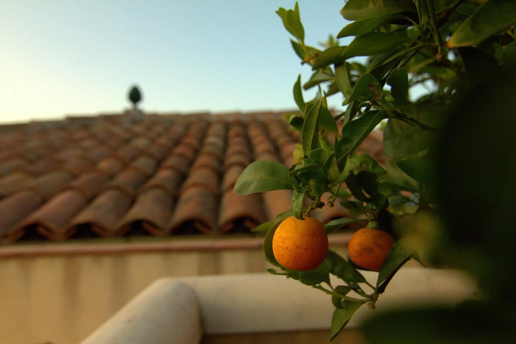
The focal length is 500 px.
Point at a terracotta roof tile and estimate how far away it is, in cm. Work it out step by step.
Location: (103, 213)
Opposite edges: (69, 231), (130, 196)
Apparent span = √((130 − 69)² + (231 − 196)²) = 70 px
Actual span ≈ 23.5 cm
Depth = focal length × actual span ÷ apparent span = 500 × 23.5 ÷ 70 = 167.9 cm
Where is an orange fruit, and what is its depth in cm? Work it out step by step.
Location: (300, 244)
Opposite edges: (272, 249), (327, 238)
Apparent span = √((327 − 272)² + (249 − 238)²) = 56 px
Actual span ≈ 6.2 cm
Depth = focal length × actual span ÷ apparent span = 500 × 6.2 ÷ 56 = 55.4 cm
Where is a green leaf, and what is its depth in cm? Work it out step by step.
Location: (374, 44)
Opposite edges: (342, 53), (409, 38)
Apparent span = √((409 − 342)² + (53 − 38)²) = 69 px
Actual span ≈ 8.4 cm
Depth = focal length × actual span ÷ apparent span = 500 × 8.4 ÷ 69 = 60.9 cm
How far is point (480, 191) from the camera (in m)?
0.344
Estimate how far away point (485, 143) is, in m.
0.344
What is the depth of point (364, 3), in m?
0.634
